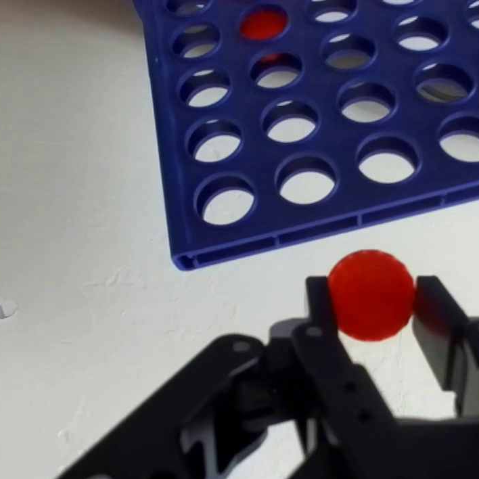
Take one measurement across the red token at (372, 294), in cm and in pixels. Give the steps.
Physical span ≈ 2.9 cm
Edge pixels: (363, 250), (383, 339)
Span in pixels = sqrt((383 - 363)^2 + (339 - 250)^2) = 91 px
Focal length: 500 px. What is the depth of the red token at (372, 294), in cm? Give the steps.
Distance = focal length * physical span / span in pixels = 500 * 2.9 / 91 = 15.9 cm
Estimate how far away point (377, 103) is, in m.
0.228
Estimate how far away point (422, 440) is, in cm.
8.9
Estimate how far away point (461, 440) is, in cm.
9.1
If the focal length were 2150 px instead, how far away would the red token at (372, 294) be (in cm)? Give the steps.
Distance = focal length * physical span / span in pixels = 2150 * 2.9 / 91 = 68.5 cm
